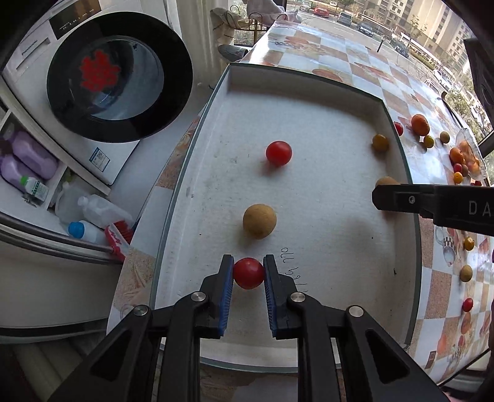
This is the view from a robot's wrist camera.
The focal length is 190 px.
Going by the photo, to move the shallow white tray at [345, 254] to where the red cherry tomato at [247, 270] is, would you go right or left?

Left

Looking at the gripper camera image, is the tan round fruit at [259, 216] narrower than 1 cm?

Nope

which way does the tan round fruit at [259, 216] need to move to get to the shallow white tray at [345, 254]? left or right?

Right

